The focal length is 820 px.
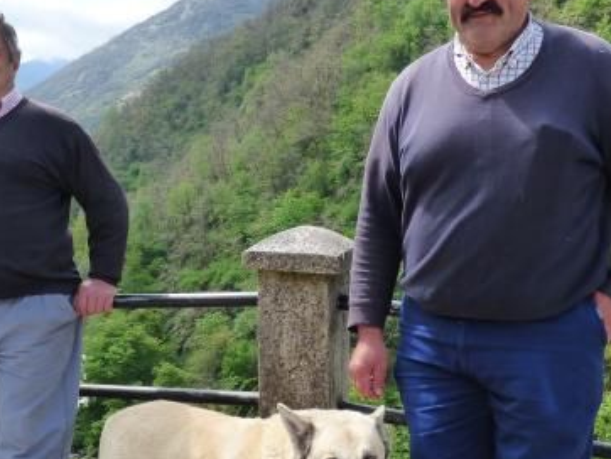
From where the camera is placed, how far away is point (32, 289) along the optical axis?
3333 millimetres

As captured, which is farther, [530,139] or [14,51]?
[14,51]

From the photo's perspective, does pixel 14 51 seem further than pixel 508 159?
Yes

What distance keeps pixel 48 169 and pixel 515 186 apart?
6.30ft

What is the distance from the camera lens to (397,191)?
2738 mm

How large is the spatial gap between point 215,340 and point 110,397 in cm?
4431

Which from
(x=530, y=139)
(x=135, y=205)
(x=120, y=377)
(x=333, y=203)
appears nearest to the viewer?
(x=530, y=139)

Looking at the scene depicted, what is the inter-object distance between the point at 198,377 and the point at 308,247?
4287cm

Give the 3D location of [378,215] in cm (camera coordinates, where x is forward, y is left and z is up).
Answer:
(278, -25, 4)

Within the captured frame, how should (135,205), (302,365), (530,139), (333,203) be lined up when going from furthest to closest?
(135,205)
(333,203)
(302,365)
(530,139)

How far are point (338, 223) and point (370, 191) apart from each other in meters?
50.7

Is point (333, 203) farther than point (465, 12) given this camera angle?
Yes

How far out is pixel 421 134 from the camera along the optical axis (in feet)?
8.15

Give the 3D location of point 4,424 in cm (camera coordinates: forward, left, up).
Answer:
(332, 124, -80)

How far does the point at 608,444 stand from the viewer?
3.13 meters

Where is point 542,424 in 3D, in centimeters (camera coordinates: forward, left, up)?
(231, -68, -56)

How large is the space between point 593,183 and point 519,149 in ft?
0.80

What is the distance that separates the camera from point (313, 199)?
5631 cm

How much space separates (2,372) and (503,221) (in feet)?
7.09

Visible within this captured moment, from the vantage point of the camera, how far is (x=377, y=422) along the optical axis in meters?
2.70

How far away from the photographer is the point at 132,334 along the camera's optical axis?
4355 cm

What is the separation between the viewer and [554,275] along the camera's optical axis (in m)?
2.31

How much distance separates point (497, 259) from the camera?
233 cm
